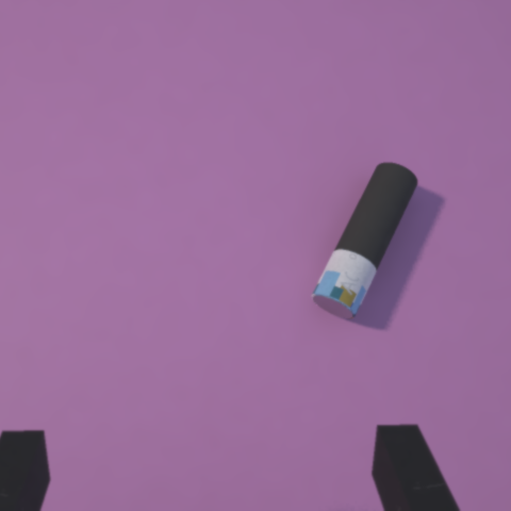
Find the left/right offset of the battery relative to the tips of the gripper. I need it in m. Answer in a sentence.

My estimate is 0.047 m to the right.

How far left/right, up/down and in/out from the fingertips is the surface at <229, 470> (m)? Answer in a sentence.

I'd say 0.005 m to the right, 0.046 m down and 0.047 m forward.

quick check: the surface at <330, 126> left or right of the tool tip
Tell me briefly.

Right.

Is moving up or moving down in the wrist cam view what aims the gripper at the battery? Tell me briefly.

Up.

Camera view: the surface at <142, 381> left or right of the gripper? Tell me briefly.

Looks like left.

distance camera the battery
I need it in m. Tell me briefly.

0.189 m, roughly.

